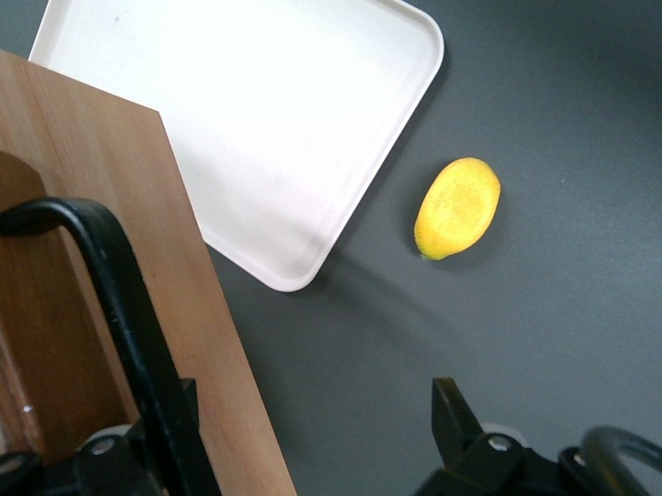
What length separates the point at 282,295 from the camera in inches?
15.17

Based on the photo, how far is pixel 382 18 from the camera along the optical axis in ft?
1.10

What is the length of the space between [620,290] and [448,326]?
5.42 inches

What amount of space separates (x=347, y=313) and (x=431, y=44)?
9.59 inches

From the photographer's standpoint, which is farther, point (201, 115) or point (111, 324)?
point (201, 115)

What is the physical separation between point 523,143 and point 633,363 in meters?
0.20

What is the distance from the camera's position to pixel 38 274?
125mm

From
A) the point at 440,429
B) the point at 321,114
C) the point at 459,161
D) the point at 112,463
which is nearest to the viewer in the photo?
the point at 112,463

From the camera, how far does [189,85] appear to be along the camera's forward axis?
38.1cm

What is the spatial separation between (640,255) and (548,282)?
0.229 feet

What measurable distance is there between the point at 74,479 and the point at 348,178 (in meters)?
0.30

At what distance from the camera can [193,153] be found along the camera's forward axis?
38.7cm

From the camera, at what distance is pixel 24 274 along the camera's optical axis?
0.399 ft

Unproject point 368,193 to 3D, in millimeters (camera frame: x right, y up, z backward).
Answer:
(29, 49, -355)

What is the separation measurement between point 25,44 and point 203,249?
1.308 feet

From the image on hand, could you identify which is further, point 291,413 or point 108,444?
point 291,413

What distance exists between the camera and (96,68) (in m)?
0.40

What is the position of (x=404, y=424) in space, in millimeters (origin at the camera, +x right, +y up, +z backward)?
(65, -165, -371)

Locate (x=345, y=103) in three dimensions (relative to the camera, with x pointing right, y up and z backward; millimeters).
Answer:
(9, 127, -349)

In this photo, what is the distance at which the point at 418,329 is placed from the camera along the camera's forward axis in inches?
14.09

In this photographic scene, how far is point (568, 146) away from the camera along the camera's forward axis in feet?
1.03

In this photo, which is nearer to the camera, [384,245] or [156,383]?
[156,383]

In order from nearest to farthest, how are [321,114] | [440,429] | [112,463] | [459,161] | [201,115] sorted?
1. [112,463]
2. [440,429]
3. [459,161]
4. [321,114]
5. [201,115]
